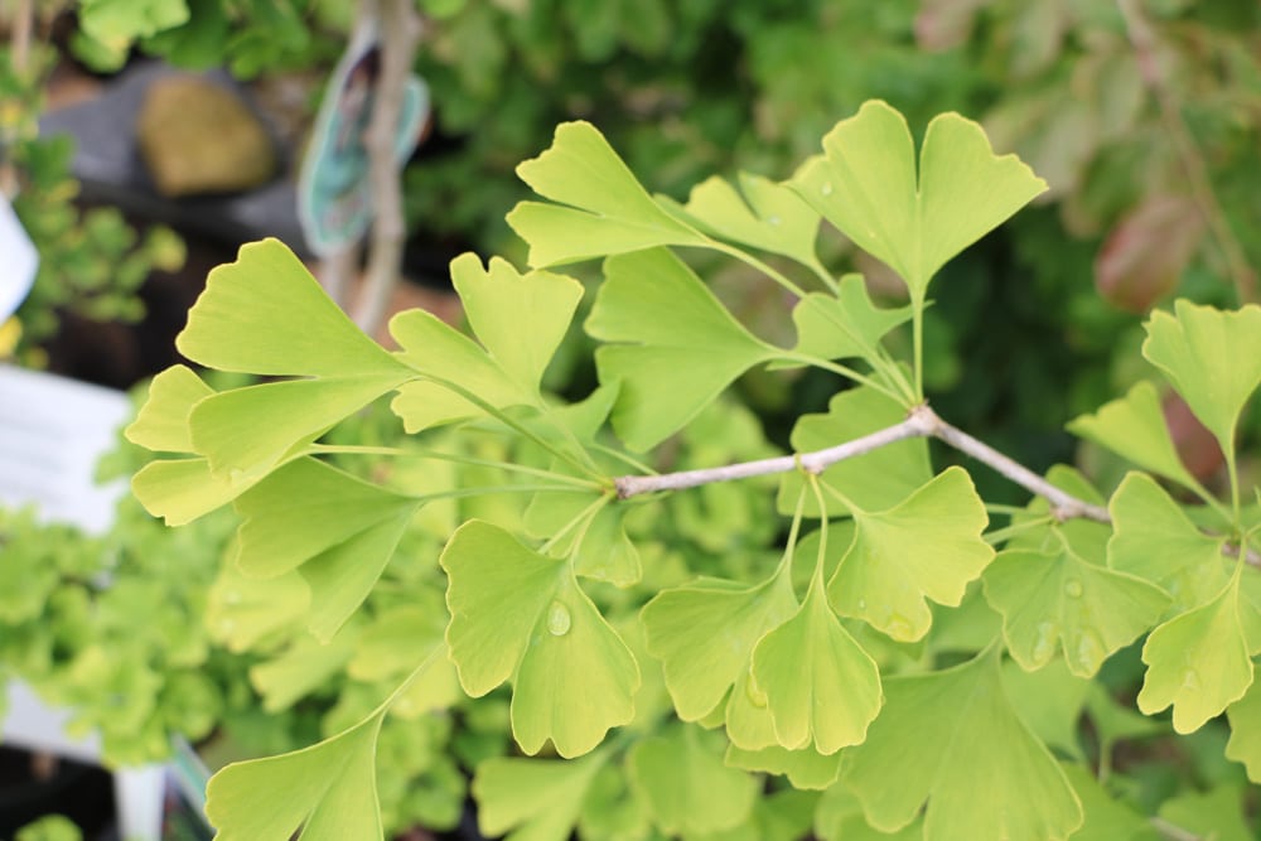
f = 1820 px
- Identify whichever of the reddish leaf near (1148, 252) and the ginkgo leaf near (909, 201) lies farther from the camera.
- the reddish leaf
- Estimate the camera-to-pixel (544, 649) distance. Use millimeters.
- 449 mm
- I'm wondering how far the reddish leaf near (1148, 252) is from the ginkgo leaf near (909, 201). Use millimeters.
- 260 mm
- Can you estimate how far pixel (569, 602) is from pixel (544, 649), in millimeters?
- 14 mm
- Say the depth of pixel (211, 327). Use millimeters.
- 435 mm
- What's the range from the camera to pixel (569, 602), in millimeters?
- 454 mm
